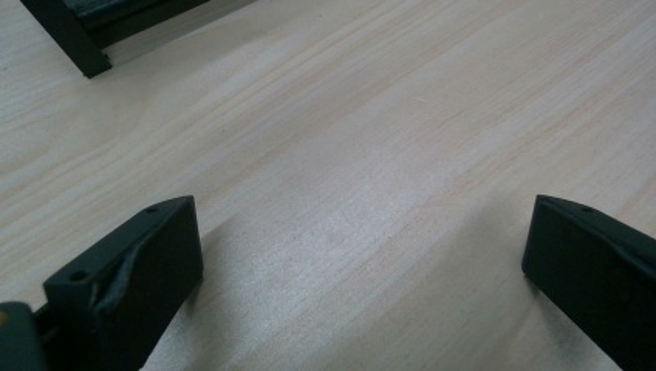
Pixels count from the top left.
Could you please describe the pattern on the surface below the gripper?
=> It has a pale wood-grain pattern with fine streaks running diagonally.
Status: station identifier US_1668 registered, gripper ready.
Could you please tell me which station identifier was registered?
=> The registered station identifier is US_1668.
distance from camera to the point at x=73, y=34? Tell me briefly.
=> The depth is 15.0 centimetres.
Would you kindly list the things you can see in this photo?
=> I can see a light-coloured surface, two dark gripper fingers and part of a black object at the top left.
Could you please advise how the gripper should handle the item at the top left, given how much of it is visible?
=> Please move the camera to see the whole item first, then grip it gently by a firm edge.
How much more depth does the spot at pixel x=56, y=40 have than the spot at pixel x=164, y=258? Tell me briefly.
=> 7.2 centimetres.
